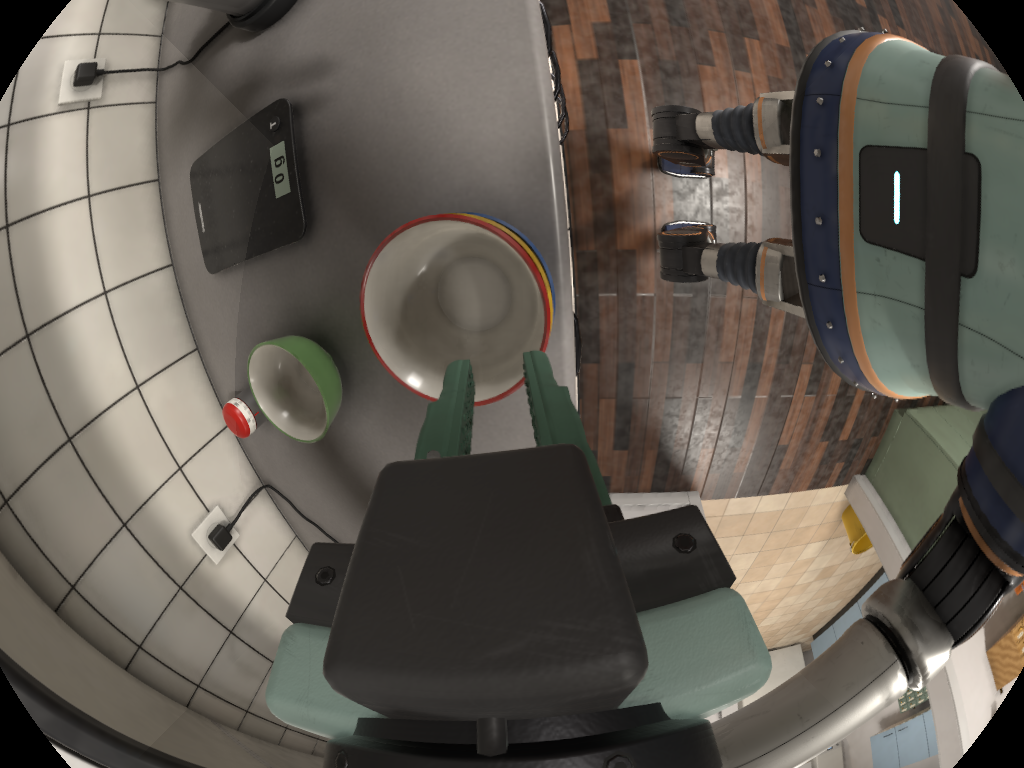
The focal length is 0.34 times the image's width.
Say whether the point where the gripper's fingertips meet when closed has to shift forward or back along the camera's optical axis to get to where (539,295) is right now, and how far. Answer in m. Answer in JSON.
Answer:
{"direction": "forward", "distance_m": 0.048}

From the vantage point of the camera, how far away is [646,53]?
72.5cm

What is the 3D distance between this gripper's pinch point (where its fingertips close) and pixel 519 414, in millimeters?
208

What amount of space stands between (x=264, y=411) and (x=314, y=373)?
12.7 centimetres

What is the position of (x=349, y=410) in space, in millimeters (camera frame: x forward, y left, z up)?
(421, 210, -34)

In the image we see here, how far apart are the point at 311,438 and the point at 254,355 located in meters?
0.120

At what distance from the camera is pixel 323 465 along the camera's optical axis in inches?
19.41

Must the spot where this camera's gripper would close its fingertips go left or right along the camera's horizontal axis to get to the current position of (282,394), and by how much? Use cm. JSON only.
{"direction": "left", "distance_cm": 29.1}

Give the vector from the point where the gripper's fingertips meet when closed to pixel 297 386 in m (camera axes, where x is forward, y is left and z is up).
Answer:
(0.234, 0.274, -0.009)

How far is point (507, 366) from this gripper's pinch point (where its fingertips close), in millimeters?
91

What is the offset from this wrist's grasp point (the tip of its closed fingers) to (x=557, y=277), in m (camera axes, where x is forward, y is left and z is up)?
(0.128, -0.046, 0.087)

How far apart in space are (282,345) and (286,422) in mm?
125

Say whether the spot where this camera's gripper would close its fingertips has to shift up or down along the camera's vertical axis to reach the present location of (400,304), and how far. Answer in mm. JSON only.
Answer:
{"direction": "up", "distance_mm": 56}

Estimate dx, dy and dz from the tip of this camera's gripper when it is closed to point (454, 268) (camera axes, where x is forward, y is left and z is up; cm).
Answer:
(9.5, 3.8, 8.4)

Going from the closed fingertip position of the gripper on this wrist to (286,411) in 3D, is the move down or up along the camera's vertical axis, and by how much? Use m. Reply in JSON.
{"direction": "down", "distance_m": 0.041}

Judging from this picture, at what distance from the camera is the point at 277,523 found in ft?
1.992

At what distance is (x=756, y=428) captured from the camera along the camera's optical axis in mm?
1289

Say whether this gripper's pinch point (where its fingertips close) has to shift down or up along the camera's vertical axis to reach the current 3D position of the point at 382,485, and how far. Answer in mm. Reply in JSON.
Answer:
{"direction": "down", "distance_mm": 20}

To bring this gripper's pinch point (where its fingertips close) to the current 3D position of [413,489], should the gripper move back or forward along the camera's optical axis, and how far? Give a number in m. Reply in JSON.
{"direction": "back", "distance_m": 0.124}

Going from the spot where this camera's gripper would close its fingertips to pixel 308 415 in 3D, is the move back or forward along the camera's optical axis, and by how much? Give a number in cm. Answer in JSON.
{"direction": "forward", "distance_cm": 23.2}
